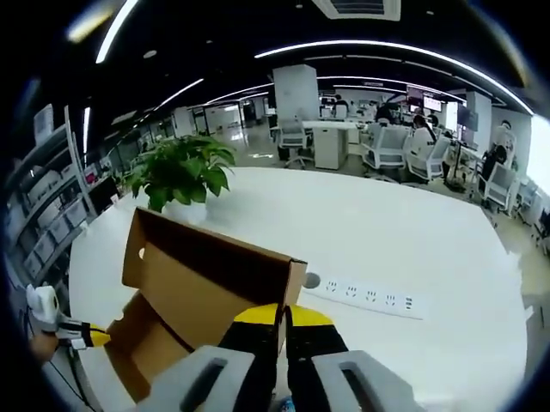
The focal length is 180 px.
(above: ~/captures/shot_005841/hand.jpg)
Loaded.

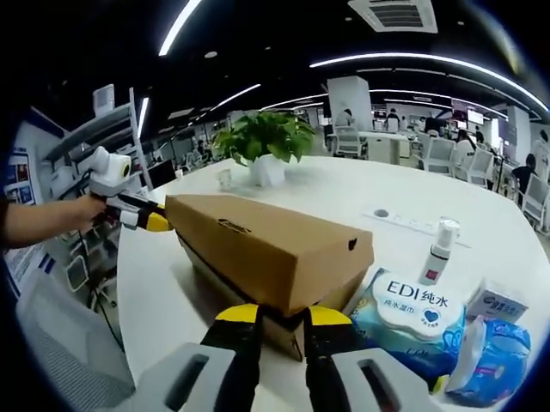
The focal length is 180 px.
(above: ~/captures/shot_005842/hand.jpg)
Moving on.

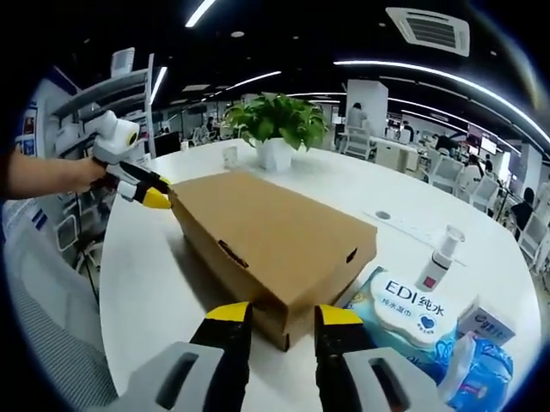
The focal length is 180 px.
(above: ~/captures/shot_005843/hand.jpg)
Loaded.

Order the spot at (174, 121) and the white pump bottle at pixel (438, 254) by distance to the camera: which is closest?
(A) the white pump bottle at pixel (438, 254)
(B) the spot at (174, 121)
A

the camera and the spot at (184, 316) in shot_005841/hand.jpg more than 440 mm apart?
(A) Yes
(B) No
B

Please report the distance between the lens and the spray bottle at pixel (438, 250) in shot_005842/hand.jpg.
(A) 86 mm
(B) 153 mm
B

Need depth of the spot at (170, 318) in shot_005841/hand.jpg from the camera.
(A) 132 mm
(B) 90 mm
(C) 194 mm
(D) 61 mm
C

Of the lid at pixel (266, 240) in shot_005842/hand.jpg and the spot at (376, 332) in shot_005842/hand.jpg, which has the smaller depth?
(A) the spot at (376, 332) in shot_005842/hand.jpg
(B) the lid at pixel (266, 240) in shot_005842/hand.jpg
B

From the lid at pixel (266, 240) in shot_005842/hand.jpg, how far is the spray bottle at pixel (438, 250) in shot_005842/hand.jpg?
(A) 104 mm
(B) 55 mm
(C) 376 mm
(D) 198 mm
D

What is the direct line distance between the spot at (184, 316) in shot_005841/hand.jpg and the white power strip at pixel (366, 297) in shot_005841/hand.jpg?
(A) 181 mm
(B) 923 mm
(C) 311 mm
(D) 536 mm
C

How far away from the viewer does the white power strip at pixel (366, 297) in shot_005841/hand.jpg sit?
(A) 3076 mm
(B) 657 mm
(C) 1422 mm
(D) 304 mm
D

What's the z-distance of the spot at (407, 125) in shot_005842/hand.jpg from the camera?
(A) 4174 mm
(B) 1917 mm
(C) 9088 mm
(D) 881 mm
A

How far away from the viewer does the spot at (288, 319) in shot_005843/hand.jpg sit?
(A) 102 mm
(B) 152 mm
A

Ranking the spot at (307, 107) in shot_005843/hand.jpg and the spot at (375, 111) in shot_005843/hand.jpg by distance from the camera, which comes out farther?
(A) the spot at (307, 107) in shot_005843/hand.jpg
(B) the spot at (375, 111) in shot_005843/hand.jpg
B

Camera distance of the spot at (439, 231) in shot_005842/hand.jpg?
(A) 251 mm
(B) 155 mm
B

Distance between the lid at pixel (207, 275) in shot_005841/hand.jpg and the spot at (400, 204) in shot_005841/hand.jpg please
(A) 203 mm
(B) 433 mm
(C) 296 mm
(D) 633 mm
D

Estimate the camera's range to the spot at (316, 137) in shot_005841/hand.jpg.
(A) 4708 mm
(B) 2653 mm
B

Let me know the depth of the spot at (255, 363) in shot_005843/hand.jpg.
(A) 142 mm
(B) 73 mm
A

